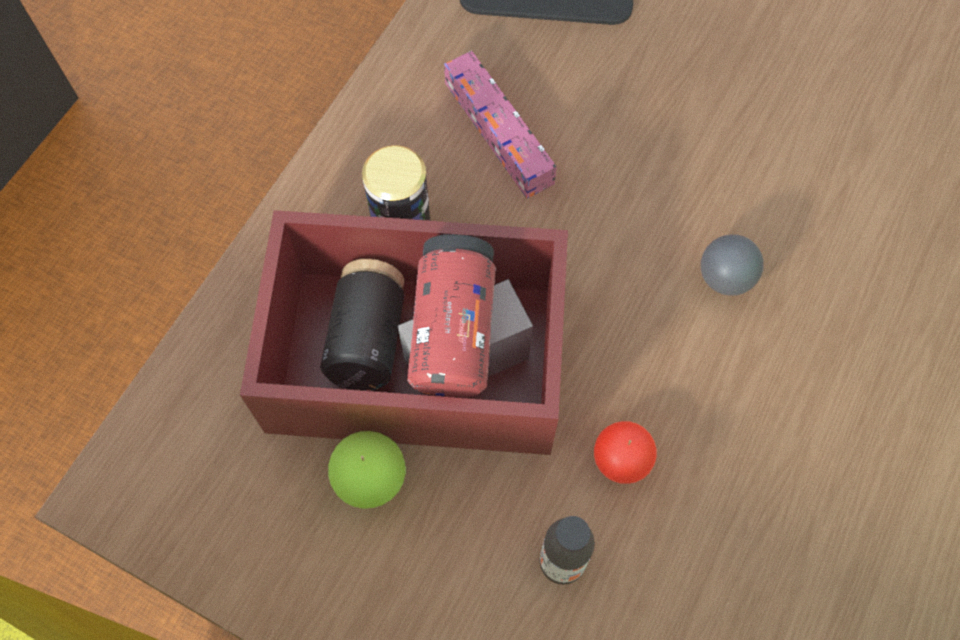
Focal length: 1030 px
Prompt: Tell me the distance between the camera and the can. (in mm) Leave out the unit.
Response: 1056

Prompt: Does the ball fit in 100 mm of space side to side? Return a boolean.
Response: true

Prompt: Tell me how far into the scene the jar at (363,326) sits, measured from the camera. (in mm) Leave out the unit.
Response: 1034

